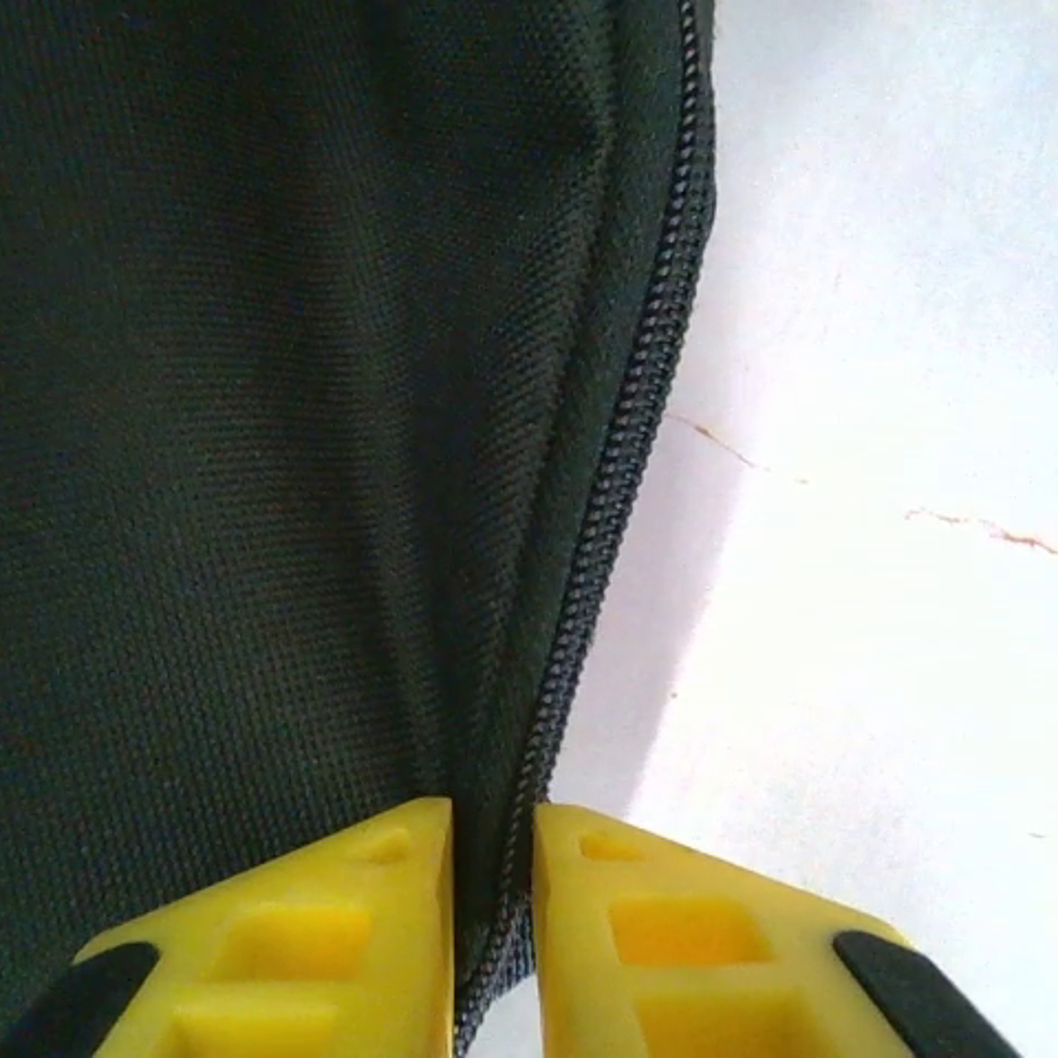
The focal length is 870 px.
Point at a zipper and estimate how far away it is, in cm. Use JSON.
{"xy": [668, 298], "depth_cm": 10.4}
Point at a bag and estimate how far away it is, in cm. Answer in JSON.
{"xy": [228, 342], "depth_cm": 13.6}
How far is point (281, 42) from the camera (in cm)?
14.7
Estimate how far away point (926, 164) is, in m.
0.191
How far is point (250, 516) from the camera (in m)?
0.128
